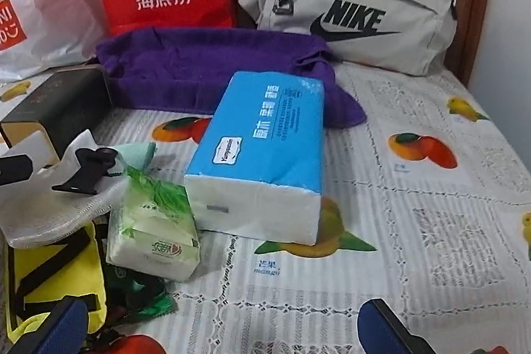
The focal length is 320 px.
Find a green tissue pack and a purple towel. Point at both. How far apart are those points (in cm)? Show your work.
Green tissue pack: at (153, 229), depth ≈ 18.5 cm
Purple towel: at (205, 63), depth ≈ 43.7 cm
Gap across the image ≈ 22.7 cm
Depth gap = 43.7 - 18.5 = 25.2 cm
Total distance = √(gap across the image² + depth gap²) = √(22.7² + 25.2²) = 33.9 cm
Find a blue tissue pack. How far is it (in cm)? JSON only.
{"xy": [262, 146], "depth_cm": 20.7}
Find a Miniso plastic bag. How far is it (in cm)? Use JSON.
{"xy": [18, 5], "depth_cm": 36.6}
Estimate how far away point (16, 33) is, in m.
0.406
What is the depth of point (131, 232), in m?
0.173
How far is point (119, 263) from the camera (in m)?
0.179
